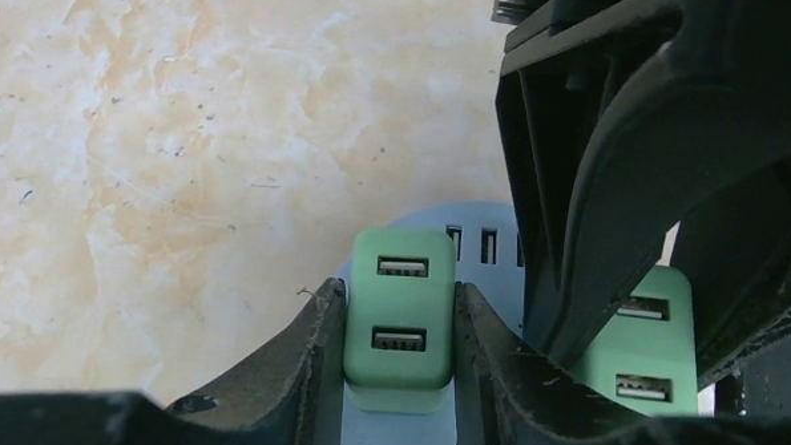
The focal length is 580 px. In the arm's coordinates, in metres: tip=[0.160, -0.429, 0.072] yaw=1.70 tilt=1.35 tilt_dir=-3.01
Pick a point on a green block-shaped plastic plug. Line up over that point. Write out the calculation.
Green block-shaped plastic plug: pixel (403, 261)
Where the gripper would land: (398, 294)
Offset right in the picture ≈ 0.001 m
Offset up in the picture ≈ 0.005 m
Picture right, in the arm's axes = (cos(yaw), sin(yaw)) = (cos(1.70), sin(1.70)) = (-0.129, 0.992)
Picture up, in the arm's axes = (-sin(yaw), cos(yaw)) = (-0.992, -0.129)
Move = offset right · picture right + offset up · picture up = 0.001 · (-0.129, 0.992) + 0.005 · (-0.992, -0.129) = (-0.005, 0.000) m
Goal = tip + move = (0.160, -0.429) + (-0.005, 0.000) = (0.155, -0.429) m
Length of the move = √((-0.005)² + 0.000²) = 0.005 m
Lined up already (within 0.02 m)? 0.005 < 0.02, so yes
